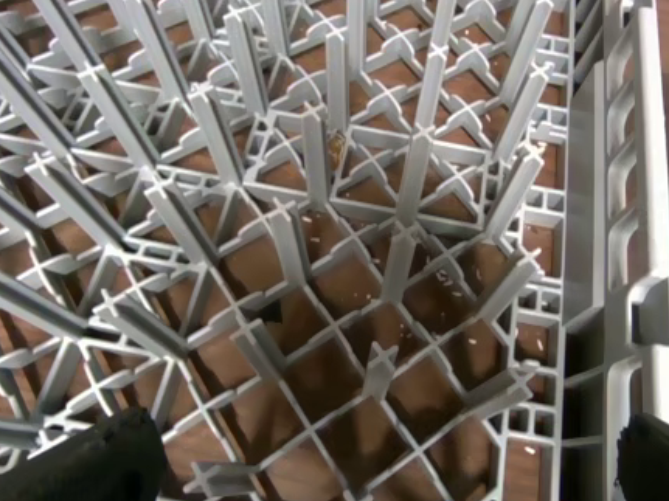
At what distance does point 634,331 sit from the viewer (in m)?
0.201

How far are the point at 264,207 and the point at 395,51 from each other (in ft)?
0.485

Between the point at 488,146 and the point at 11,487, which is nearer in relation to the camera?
the point at 11,487

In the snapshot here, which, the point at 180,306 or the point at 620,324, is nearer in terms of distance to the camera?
the point at 620,324

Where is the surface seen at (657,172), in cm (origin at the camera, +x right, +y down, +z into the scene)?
(14.4, -3.5, 21.0)

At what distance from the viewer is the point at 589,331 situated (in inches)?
9.66

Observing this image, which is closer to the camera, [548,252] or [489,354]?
[489,354]

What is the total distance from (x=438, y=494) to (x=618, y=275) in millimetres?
140

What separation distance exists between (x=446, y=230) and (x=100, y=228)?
0.617 feet

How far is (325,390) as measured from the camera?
0.885 feet

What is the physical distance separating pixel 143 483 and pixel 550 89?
0.356m

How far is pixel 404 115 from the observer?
0.338 meters

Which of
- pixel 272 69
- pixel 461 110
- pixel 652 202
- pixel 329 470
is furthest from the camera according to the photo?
pixel 272 69

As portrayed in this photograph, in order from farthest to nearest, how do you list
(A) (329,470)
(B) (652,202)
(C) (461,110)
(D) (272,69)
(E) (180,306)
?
(D) (272,69), (C) (461,110), (E) (180,306), (A) (329,470), (B) (652,202)

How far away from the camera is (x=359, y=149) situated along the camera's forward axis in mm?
313

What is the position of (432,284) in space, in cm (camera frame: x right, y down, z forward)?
(5.8, 2.0, 29.2)

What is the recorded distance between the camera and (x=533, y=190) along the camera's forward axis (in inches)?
11.99

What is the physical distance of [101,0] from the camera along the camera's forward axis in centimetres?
38.1

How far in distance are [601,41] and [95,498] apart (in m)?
0.354

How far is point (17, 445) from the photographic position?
241 millimetres

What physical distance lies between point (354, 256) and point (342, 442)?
0.103 metres

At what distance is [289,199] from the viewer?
0.311 m

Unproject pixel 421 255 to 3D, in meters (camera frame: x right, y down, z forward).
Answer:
(0.052, 0.003, 0.297)
